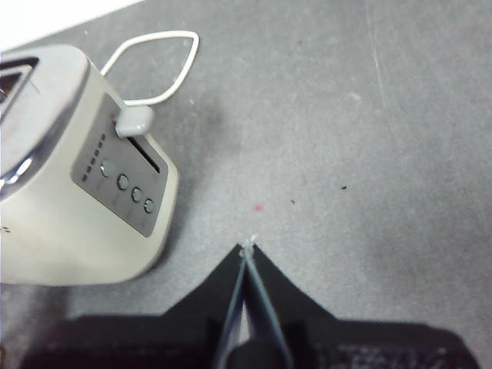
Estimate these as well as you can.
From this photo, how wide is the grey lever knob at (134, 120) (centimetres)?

The grey lever knob at (134, 120): about 3.1cm.

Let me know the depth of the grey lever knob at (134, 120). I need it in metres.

It's 0.280m away.

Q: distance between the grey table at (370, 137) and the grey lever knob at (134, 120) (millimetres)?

Around 234mm.

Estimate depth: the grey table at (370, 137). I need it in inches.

Its depth is about 14.3in.

